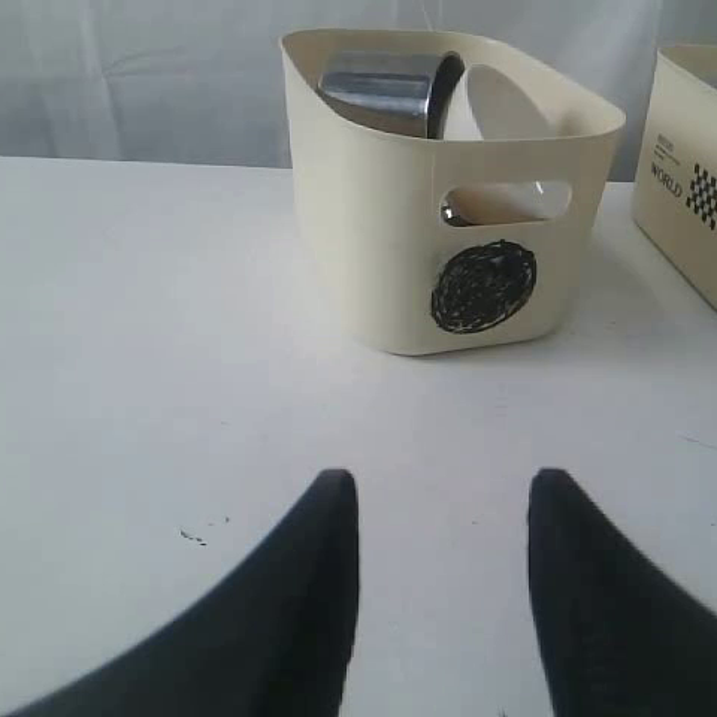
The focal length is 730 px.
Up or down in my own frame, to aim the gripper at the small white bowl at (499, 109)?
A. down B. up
B
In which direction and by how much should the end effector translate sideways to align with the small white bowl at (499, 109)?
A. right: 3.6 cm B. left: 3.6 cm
A
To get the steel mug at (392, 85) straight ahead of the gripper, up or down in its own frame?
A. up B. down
A
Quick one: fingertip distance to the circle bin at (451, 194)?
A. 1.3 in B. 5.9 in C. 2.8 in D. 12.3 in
D
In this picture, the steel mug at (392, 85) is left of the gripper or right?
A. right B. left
B
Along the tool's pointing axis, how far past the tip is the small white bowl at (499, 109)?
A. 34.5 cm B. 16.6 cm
A
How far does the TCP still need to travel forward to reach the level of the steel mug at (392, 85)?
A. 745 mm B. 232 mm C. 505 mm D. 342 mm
D
